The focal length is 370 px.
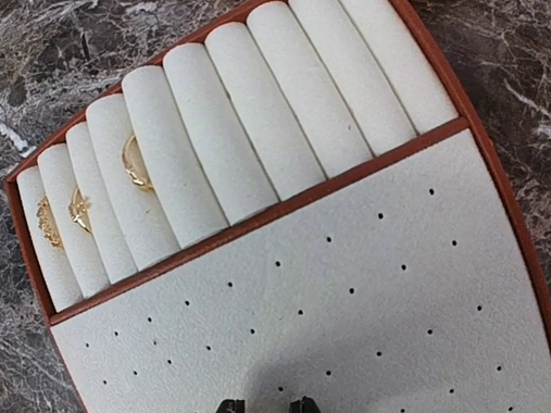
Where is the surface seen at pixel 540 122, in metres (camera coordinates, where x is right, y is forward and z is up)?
(0.088, 0.100, 0.029)

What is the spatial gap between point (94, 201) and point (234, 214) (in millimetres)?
50

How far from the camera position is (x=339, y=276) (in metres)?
0.092

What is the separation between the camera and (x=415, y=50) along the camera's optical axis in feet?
0.299

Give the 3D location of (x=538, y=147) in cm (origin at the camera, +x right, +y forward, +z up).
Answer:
(8.6, 10.1, 2.0)

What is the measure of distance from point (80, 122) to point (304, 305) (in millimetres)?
95

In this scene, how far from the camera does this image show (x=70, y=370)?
110 mm

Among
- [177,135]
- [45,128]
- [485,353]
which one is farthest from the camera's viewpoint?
[45,128]

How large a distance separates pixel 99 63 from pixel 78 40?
0.072 feet

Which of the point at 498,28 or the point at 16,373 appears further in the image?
the point at 16,373

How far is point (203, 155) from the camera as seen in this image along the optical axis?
0.334 feet

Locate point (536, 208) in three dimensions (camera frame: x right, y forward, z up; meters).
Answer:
(0.084, 0.100, 0.001)

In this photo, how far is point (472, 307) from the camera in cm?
8.4

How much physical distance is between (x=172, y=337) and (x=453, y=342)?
7.9 centimetres

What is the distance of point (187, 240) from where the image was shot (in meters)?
0.101

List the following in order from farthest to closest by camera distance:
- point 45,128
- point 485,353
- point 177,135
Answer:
point 45,128
point 177,135
point 485,353

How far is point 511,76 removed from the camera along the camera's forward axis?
0.338ft

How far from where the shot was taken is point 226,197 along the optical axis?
10.0 centimetres

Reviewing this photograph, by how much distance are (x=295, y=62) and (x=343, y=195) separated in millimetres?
39

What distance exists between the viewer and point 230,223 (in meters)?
0.099

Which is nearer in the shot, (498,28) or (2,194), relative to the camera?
(498,28)

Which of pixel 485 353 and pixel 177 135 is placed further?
pixel 177 135

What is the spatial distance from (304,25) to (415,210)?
0.060 metres
